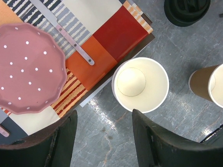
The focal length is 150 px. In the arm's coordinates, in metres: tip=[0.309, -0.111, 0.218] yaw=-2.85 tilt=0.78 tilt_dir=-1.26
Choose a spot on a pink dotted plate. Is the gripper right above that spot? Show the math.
Pink dotted plate: at (20, 67)
Where the gripper would land: (107, 92)
Gap right in the image ≈ -0.193 m
Gap up in the image ≈ 0.058 m
Image right, in the arm's axes = (cos(yaw), sin(yaw)) = (cos(-2.85), sin(-2.85)) = (-0.958, -0.287)
Image up, in the arm's axes = (-sin(yaw), cos(yaw)) = (0.287, -0.958)
Move = gap right · image right + gap up · image up = -0.193 · (-0.958, -0.287) + 0.058 · (0.287, -0.958) = (0.202, 0.000) m
New position = tip + move = (0.309, -0.111) + (0.202, 0.000) = (0.511, -0.111) m
Length of the move = √(0.202² + 0.000²) = 0.202 m
Lined up (within 0.02 m)? 0.202 ≥ 0.02, so no
